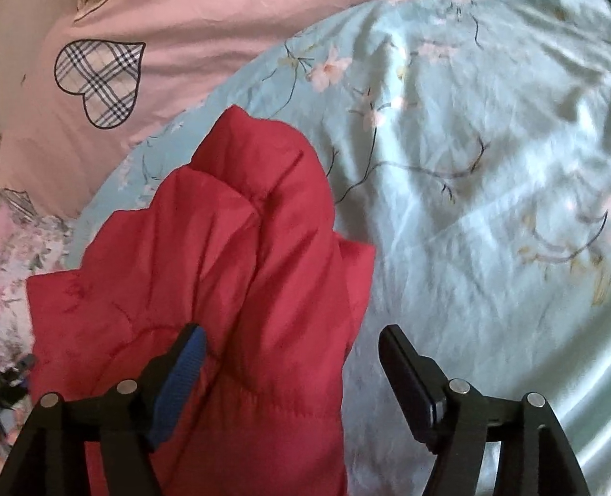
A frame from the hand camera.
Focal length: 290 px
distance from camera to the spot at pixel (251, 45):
15.1 inches
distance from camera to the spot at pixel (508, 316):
5.0 inches
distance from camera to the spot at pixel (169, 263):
5.4 inches
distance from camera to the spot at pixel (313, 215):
5.7 inches
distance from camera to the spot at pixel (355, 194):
8.9 inches
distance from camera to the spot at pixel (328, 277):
5.0 inches
